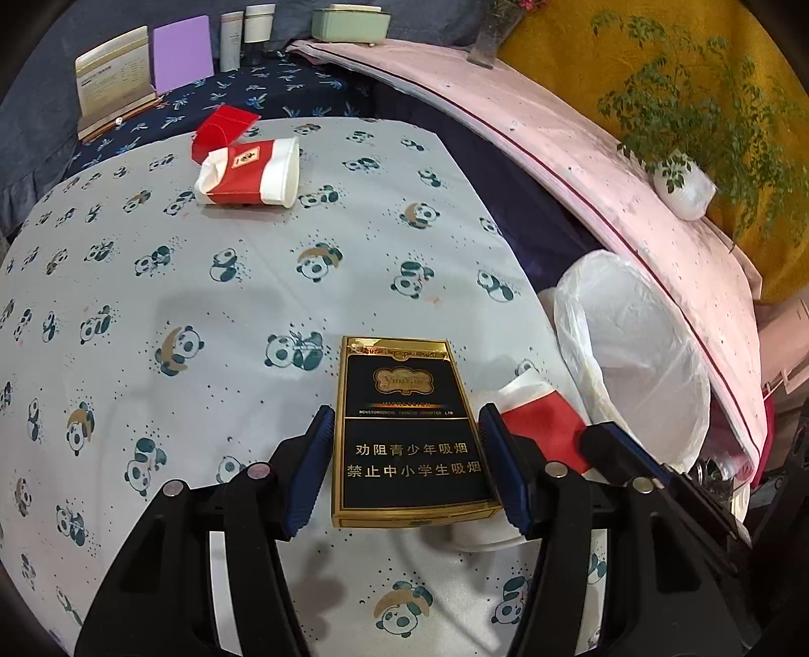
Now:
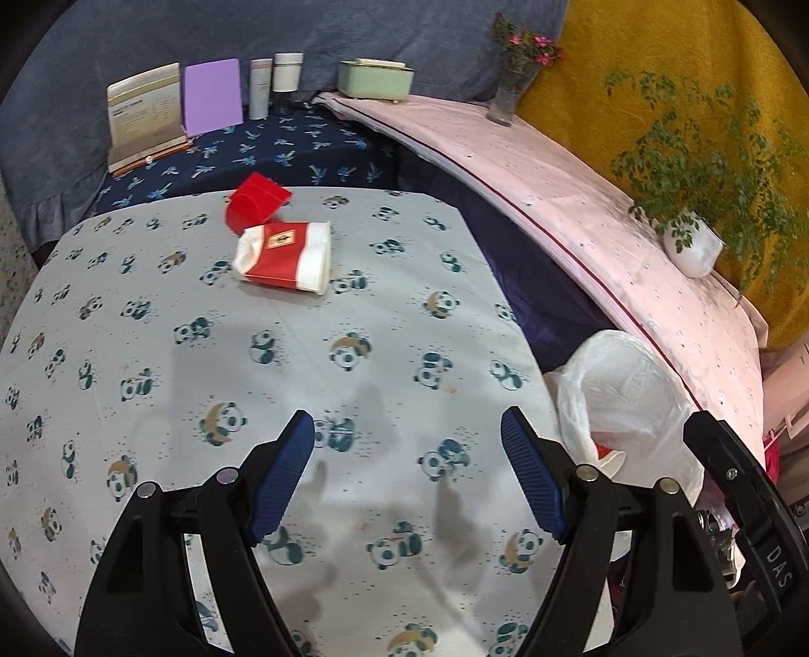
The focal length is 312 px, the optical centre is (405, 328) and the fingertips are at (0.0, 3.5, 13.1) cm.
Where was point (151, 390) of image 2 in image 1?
[109, 327]
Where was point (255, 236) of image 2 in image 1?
[219, 158]
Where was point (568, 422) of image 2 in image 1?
[567, 338]
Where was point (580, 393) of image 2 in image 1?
[579, 307]
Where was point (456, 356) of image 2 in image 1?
[438, 265]
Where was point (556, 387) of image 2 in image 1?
[552, 302]
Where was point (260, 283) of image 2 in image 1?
[223, 204]
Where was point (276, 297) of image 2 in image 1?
[241, 217]
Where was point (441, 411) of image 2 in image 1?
[423, 322]
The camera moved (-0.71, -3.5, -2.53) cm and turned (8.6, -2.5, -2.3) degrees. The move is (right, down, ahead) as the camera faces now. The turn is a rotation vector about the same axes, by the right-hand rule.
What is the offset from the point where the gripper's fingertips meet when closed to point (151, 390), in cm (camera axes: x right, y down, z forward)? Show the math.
Match in image 1: (109, 327)
Lens distortion: too large to triangulate
Estimated depth ~ 17.9 cm
Right of the camera ~ -19.9 cm
Down from the camera ~ 4.9 cm
From the fingertips = (right, down, depth) - fingertips = (-19.9, 4.9, 17.9) - (0.0, 3.5, 13.1) = (-19.9, 1.4, 4.8) cm
Between the fingers? no
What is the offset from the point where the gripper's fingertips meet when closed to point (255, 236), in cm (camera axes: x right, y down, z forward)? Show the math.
Match in image 1: (219, 158)
Lens distortion: too large to triangulate
Estimated depth ~ 25.3 cm
Right of the camera ~ -13.8 cm
Down from the camera ~ -8.4 cm
From the fingertips = (right, down, depth) - fingertips = (-13.8, -8.4, 25.3) - (0.0, 3.5, 13.1) = (-13.8, -11.9, 12.2) cm
Between the fingers? no
